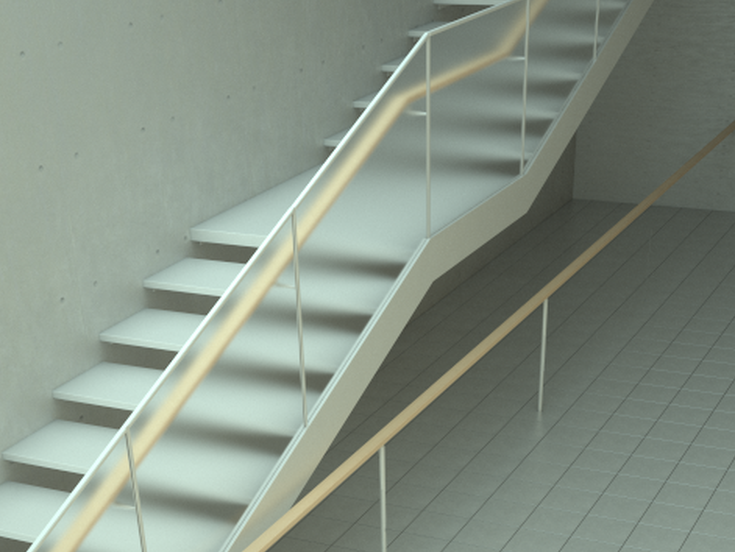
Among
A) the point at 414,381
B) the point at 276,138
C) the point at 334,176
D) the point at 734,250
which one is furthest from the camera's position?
the point at 734,250

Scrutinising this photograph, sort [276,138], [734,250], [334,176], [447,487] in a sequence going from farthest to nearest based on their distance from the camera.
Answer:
[734,250], [276,138], [447,487], [334,176]

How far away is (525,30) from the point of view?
902cm

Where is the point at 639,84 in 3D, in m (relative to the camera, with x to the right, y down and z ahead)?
(2.75, -1.79, 15.05)

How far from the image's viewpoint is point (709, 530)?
8.02m

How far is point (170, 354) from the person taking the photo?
27.8ft

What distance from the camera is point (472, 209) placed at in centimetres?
852

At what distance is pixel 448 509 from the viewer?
842cm

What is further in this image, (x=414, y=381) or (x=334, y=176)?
(x=414, y=381)

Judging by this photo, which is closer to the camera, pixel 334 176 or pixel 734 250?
pixel 334 176

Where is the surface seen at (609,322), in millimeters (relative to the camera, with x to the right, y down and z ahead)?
(2026, 385, 11734)

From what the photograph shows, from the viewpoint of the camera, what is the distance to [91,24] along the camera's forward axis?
25.1 feet

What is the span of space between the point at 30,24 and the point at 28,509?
229 cm

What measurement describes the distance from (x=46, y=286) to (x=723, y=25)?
9.14m

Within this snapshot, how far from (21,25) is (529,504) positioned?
388 cm

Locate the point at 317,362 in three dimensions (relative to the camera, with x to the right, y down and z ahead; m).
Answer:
(-0.25, 0.41, 6.84)

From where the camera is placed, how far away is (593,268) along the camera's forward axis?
1317 cm

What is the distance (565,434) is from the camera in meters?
9.50

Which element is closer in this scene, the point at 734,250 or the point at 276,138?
the point at 276,138

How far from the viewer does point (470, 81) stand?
830 cm

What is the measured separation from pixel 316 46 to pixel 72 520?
17.9 feet

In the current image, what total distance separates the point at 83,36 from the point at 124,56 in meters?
0.36

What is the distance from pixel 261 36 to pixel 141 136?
1.45 meters
